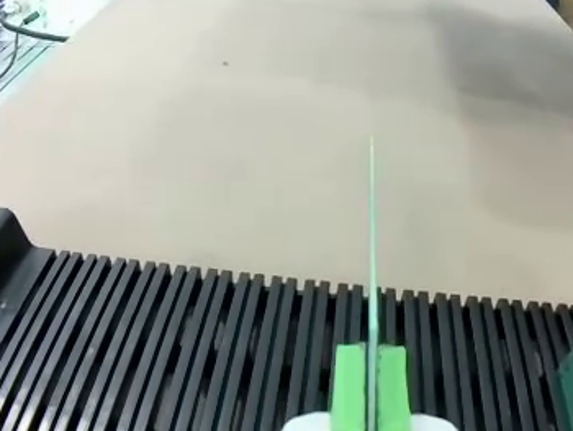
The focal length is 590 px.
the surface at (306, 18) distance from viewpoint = 0.629m.
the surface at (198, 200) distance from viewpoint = 0.360m.
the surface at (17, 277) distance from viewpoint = 0.273m.
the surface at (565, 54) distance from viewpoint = 0.598m.
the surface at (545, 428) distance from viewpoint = 0.212m.
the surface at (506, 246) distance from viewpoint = 0.332m.
